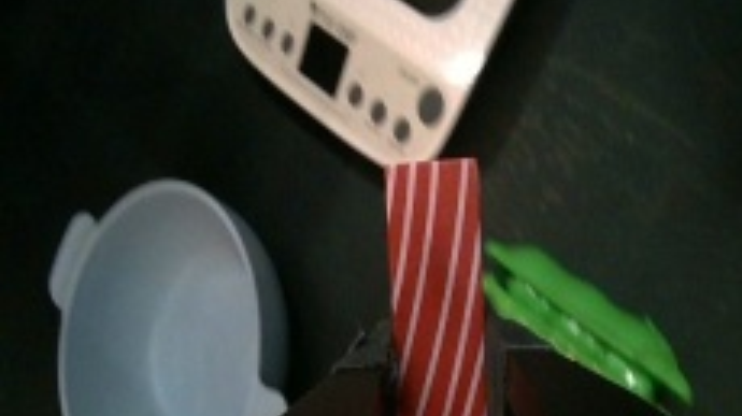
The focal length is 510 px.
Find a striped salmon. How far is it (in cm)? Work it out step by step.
Location: (440, 382)
Edges: (395, 342), (485, 338)
Apparent size = √((485 − 395)² + (342 − 338)²) = 90 px
True size ≈ 2.3 cm
Distance from the camera = focal length × true size ÷ apparent size = 510 × 2.3 ÷ 90 = 13.0 cm
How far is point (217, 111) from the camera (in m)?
0.321
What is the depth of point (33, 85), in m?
0.378
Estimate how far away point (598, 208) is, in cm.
24.9
